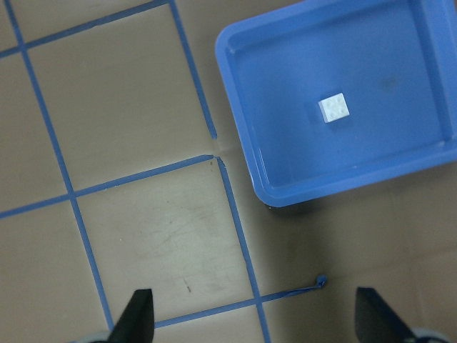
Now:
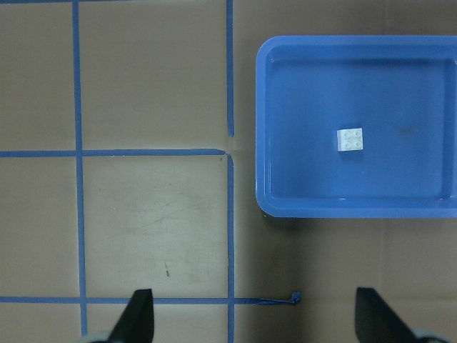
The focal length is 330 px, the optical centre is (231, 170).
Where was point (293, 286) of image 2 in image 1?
[317, 270]
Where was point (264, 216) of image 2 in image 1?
[269, 209]
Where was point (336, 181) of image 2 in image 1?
[332, 154]
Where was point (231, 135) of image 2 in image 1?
[215, 137]
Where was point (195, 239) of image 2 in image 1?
[207, 248]
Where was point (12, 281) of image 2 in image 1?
[44, 334]
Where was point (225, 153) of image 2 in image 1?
[213, 157]
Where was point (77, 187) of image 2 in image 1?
[79, 229]
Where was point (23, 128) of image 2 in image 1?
[13, 186]
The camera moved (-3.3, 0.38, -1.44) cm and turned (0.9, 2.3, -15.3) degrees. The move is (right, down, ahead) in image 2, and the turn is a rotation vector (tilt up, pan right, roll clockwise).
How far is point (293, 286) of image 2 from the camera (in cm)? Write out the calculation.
Same point in image 1: (317, 270)
Lens distortion: small
Without the rotation = (317, 270) rotated by (-0.9, -2.3, 15.3) degrees = (274, 292)
Shift in x = 274 - 293 = -19 px
Pixels from centre = 274 - 231 = 43 px
Depth = (focal length * move right - pixels from centre * move ahead) / shift = (330 * (-3.3) - 43 * (-1.44)) / (-19) = (-1089 - (-61.92)) / (-19) = -1027.08 / (-19) = 54.1 cm
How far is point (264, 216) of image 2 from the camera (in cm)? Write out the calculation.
Same point in image 1: (269, 209)
Lens distortion: small
Without the rotation = (269, 209) rotated by (-0.9, -2.3, 15.3) degrees = (244, 221)
Shift in x = 244 - 264 = -20 px
Pixels from centre = 244 - 231 = 13 px
Depth = (focal length * move right - pixels from centre * move ahead) / shift = (330 * (-3.3) - 13 * (-1.44)) / (-20) = (-1089 - (-18.72)) / (-20) = -1070.28 / (-20) = 53.5 cm
